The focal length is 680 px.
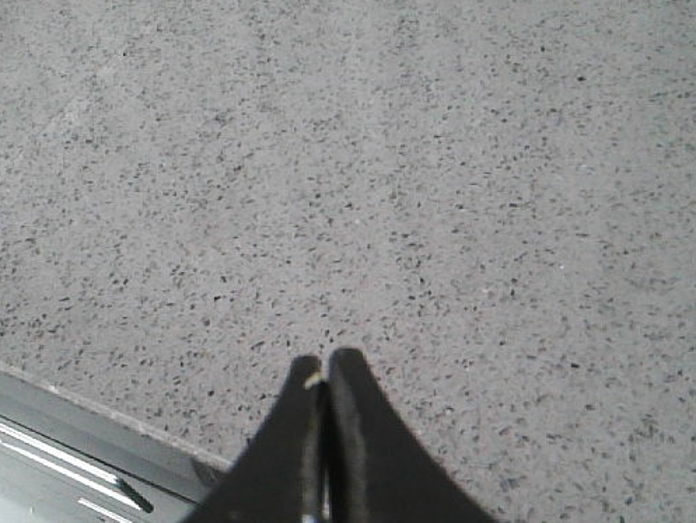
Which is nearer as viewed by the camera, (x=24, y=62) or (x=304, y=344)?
(x=304, y=344)

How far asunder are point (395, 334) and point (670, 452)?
3.52 inches

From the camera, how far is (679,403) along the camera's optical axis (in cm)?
21.5

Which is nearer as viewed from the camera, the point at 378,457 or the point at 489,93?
the point at 378,457

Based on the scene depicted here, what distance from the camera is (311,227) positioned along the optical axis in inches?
10.79

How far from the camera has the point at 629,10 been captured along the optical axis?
328 mm

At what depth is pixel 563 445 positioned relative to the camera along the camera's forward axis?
212mm

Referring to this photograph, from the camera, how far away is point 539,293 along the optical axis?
0.799 feet

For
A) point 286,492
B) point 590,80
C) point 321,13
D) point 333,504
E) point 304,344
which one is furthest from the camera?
point 321,13

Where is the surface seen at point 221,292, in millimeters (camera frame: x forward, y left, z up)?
(261, 48, -12)

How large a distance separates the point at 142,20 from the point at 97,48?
3.0cm

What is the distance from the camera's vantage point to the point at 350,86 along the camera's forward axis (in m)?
0.323

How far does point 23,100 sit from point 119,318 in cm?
15.9

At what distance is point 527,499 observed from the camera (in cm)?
20.4

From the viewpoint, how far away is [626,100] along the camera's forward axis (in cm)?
29.3

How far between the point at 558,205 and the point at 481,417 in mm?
92

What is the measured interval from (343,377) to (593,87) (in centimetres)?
24.3

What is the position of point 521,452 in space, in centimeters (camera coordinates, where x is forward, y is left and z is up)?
(21.2, -5.2, -5.7)

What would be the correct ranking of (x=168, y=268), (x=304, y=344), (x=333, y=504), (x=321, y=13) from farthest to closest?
(x=321, y=13)
(x=168, y=268)
(x=304, y=344)
(x=333, y=504)

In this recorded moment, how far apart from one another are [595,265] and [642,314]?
23mm

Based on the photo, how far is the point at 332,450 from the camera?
93 millimetres

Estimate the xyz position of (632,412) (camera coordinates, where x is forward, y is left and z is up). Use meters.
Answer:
(0.215, -0.086, -0.046)
